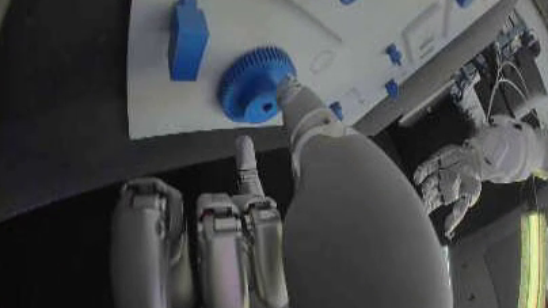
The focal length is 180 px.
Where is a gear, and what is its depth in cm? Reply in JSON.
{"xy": [259, 83], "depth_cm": 11.5}
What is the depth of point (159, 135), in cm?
12.2
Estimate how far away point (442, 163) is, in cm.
26.5
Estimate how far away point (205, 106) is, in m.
0.127
